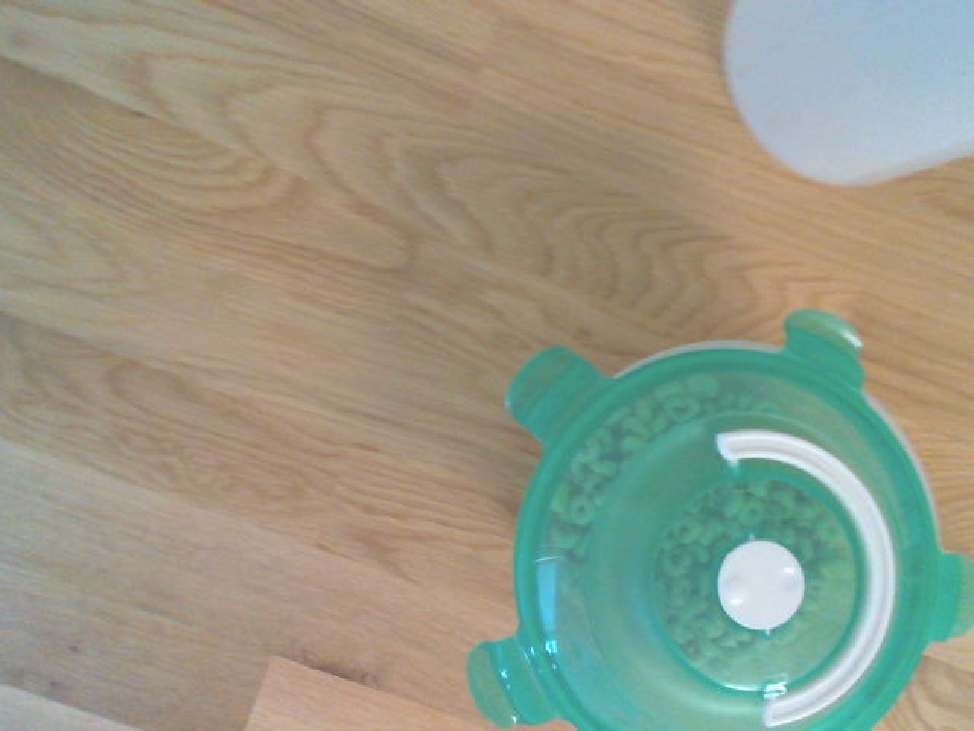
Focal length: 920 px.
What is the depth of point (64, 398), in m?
0.398
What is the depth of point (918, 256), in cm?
44.7
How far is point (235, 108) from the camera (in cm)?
40.4
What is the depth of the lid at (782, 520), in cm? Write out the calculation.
True size ≈ 14.6 cm
Opposite edges: (519, 520), (932, 520)
Size in pixels = 932 − 519 = 413 px
Distance = focal length × true size ÷ size in pixels = 920 × 14.6 ÷ 413 = 32.5 cm
